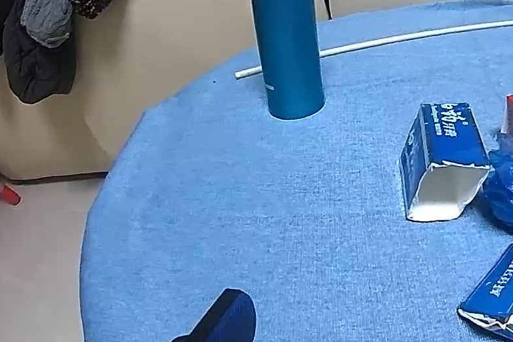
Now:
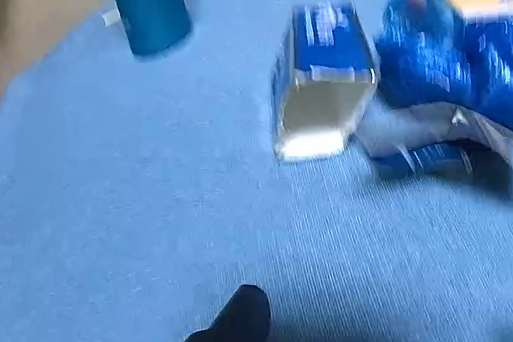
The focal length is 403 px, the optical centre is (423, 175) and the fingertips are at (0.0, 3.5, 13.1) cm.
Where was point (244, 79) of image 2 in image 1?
[377, 153]
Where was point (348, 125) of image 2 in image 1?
[464, 199]
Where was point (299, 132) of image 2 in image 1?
[427, 201]
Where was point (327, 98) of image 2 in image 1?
[451, 177]
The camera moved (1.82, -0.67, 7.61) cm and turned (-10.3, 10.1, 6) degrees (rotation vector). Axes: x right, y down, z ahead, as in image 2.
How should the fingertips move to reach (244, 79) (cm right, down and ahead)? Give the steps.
Match in image 1: (377, 153)
Lens distortion: too large to triangulate
Depth ≈ 25.5 cm
Right of the camera ≈ -12.4 cm
Down from the camera ≈ -6.7 cm
Offset = (right, down, depth) - fingertips = (-12.4, -6.7, 25.5) - (0.0, 3.5, 13.1) = (-12.4, -10.2, 12.4) cm
Between the fingers? no
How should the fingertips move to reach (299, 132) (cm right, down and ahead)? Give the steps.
Match in image 1: (427, 201)
Lens distortion: too large to triangulate
Depth ≈ 19.1 cm
Right of the camera ≈ -6.1 cm
Down from the camera ≈ -2.1 cm
Offset = (right, down, depth) - fingertips = (-6.1, -2.1, 19.1) - (0.0, 3.5, 13.1) = (-6.1, -5.6, 6.0) cm
Between the fingers? no
